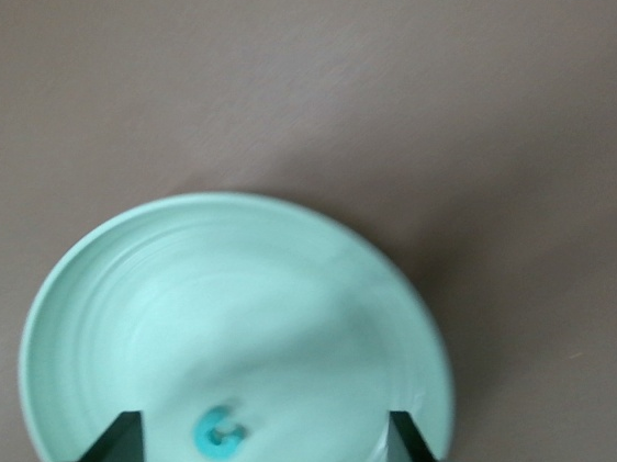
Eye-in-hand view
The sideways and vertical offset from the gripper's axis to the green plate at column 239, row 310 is 1.5 centimetres left and 3.6 centimetres up.
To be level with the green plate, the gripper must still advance 3.9 centimetres.
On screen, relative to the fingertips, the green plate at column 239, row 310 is higher.
